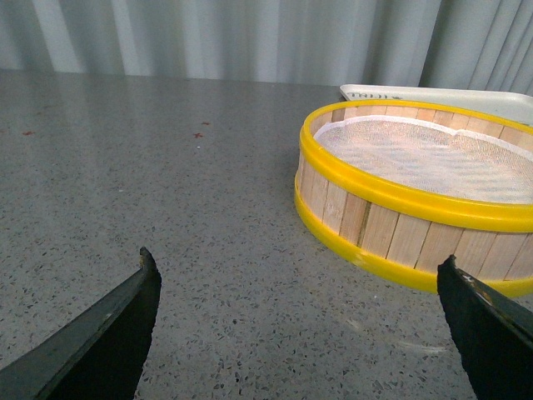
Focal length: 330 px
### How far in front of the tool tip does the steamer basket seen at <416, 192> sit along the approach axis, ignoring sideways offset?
~3.4 inches

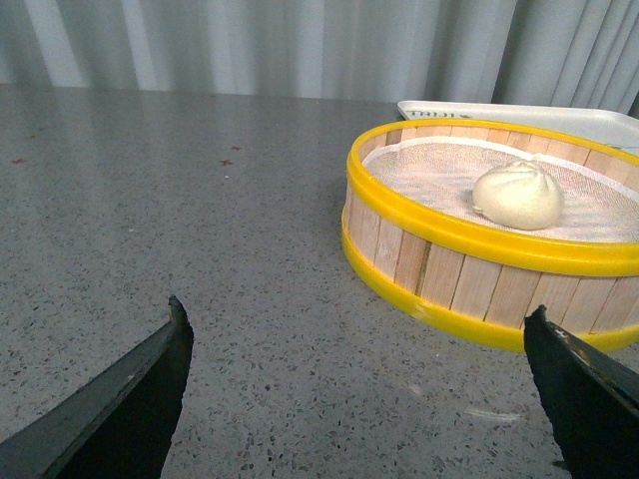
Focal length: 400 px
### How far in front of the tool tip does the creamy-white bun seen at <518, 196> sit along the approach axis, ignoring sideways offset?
~6.3 inches

